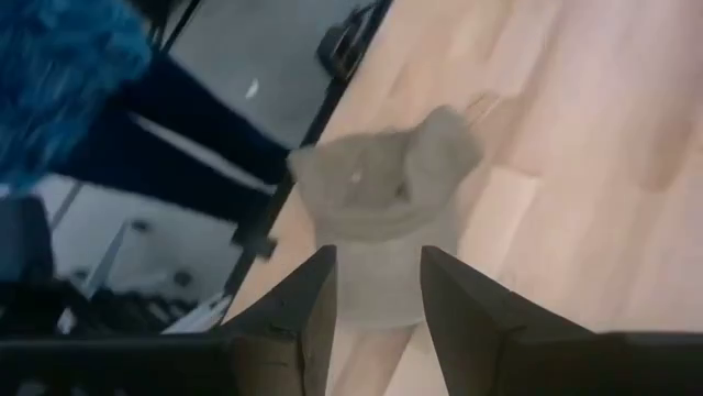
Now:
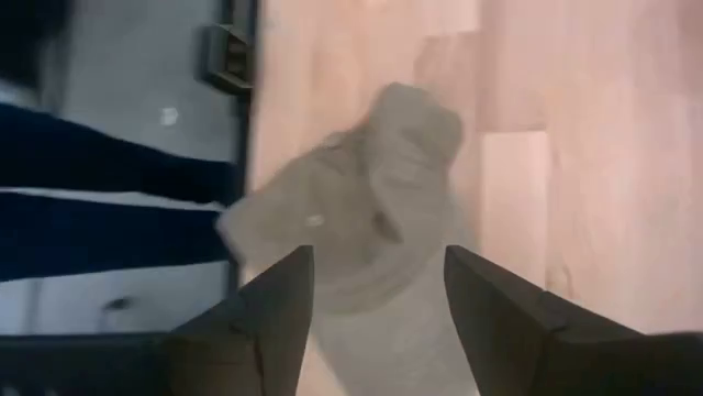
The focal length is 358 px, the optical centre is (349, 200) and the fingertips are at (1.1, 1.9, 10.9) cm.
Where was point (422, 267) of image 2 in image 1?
[418, 226]
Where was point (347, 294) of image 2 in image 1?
[362, 225]
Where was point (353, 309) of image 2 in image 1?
[361, 237]
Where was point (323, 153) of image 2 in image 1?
[380, 137]
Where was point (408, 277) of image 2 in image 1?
[407, 228]
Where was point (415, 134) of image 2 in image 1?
[447, 145]
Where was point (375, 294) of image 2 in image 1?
[381, 231]
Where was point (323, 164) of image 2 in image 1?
[377, 143]
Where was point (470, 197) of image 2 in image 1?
[466, 208]
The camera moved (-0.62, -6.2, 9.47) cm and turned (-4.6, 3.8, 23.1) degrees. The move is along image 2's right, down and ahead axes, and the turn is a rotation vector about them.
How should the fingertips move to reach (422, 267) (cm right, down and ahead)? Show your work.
Same point in image 1: (418, 226)
Lens distortion: small
Corrected for the turn = (418, 226) rotated by (4.6, -3.8, -23.1) degrees = (393, 174)
Parallax in y = 174 - 267 = -93 px
Pixels from centre = 174 - 200 = -26 px
Depth = (focal length * move down - pixels from centre * move ahead) / parallax = (358 * (-6.2) - (-26) * 9.47) / (-93) = (-2219.6 - (-246.22)) / (-93) = -1973.38 / (-93) = 21.2 cm
Right of the camera = (x - centre x) * depth / focal length = (422 - 349) * 21.2 / 358 = 4.3 cm
Down from the camera = (y - centre y) * depth / focal length = (267 - 200) * 21.2 / 358 = 4.0 cm
From the fingertips = (right, down, depth) - fingertips = (4.3, 4.0, 21.2) - (1.1, 1.9, 10.9) = (3.2, 2.1, 10.3) cm
Would the fingertips close on that exact spot? no
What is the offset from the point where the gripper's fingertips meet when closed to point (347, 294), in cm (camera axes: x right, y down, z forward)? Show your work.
Same point in image 1: (362, 225)
Lens distortion: small
Corrected for the turn = (362, 225) rotated by (4.6, -3.8, -23.1) degrees = (342, 195)
Parallax in y = 195 - 294 = -99 px
Pixels from centre = 195 - 200 = -5 px
Depth = (focal length * move down - pixels from centre * move ahead) / parallax = (358 * (-6.2) - (-5) * 9.47) / (-99) = (-2219.6 - (-47.35)) / (-99) = -2172.25 / (-99) = 21.9 cm
Right of the camera = (x - centre x) * depth / focal length = (347 - 349) * 21.9 / 358 = -0.1 cm
Down from the camera = (y - centre y) * depth / focal length = (294 - 200) * 21.9 / 358 = 5.8 cm
From the fingertips = (right, down, depth) - fingertips = (-0.1, 5.8, 21.9) - (1.1, 1.9, 10.9) = (-1.2, 3.9, 11.0) cm
Would the fingertips close on that exact spot? no
